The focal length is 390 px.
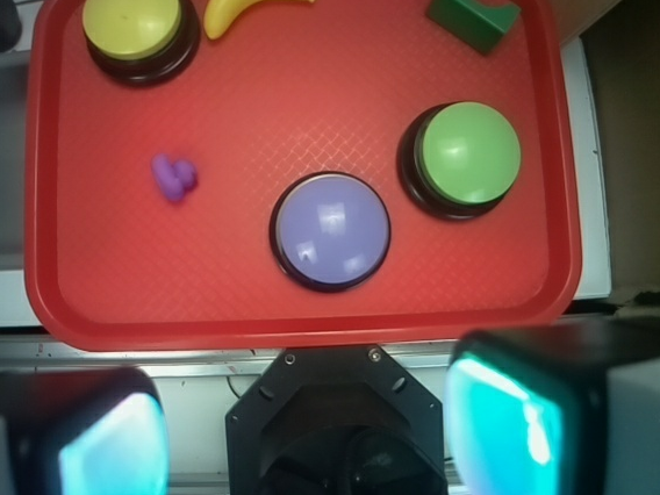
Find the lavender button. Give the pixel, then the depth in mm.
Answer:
(330, 228), 254 mm

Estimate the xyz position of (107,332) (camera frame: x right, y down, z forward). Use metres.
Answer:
(-0.158, 0.061, 0.260)

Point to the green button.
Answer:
(468, 153)

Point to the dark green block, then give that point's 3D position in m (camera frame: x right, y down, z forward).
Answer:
[473, 8], at (0.106, -0.175, 0.276)

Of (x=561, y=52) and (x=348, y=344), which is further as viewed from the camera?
(x=561, y=52)

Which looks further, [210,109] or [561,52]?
[561,52]

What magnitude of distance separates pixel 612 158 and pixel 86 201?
41.7 cm

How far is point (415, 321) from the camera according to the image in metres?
0.281

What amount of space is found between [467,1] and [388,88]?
83 mm

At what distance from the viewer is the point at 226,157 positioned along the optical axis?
283mm

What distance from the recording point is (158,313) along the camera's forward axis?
0.271m

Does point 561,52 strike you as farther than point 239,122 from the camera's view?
Yes

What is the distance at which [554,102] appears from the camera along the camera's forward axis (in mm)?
293

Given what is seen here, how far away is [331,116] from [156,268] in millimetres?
173

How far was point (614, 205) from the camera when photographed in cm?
31.1

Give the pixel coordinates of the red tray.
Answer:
(303, 322)

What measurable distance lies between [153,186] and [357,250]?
0.516 ft

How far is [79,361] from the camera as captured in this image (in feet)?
0.877

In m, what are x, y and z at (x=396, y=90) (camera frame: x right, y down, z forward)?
(0.052, -0.122, 0.298)

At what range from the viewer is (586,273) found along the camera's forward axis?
311mm

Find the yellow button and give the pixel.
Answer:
[133, 13]

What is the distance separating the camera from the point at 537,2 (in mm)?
298
